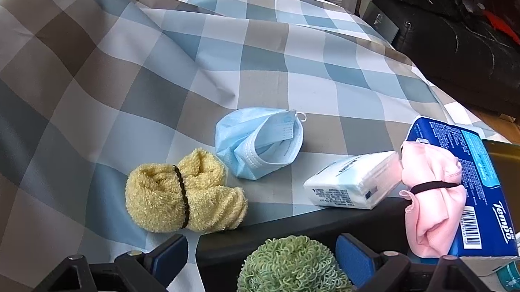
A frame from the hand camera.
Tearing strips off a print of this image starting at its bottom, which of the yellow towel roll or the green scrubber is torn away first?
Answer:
The green scrubber.
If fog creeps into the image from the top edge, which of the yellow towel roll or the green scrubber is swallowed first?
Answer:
The yellow towel roll.
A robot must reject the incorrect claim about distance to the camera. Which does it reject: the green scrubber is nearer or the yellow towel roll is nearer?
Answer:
The yellow towel roll is nearer.
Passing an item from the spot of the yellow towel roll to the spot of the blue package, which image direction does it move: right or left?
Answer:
Right.
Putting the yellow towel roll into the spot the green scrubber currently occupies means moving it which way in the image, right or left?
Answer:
Right.
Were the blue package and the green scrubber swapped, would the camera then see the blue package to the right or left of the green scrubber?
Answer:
Left.
